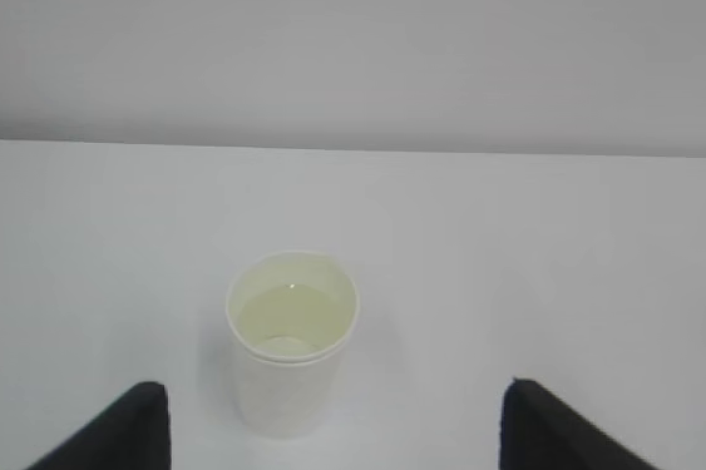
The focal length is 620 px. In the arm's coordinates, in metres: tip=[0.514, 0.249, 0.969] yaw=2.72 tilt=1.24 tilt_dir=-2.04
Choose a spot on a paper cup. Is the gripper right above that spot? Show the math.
Paper cup: pixel (290, 342)
Going straight down, the gripper lands: below the picture
Gap right in the picture ≈ 0.002 m
Gap up in the picture ≈ 0.177 m
Picture right, in the arm's axes = (cos(yaw), sin(yaw)) = (cos(2.72), sin(2.72)) = (-0.912, 0.409)
Picture up, in the arm's axes = (-sin(yaw), cos(yaw)) = (-0.409, -0.912)
Move = gap right × picture right + gap up × picture up = 0.002 × (-0.912, 0.409) + 0.177 × (-0.409, -0.912) = (-0.074, -0.161) m
New position = tip + move = (0.514, 0.249) + (-0.074, -0.161) = (0.440, 0.088) m
Length of the move = √((-0.074)² + (-0.161)²) = 0.177 m
Lined up (within 0.02 m)? 0.177 ≥ 0.02, so no
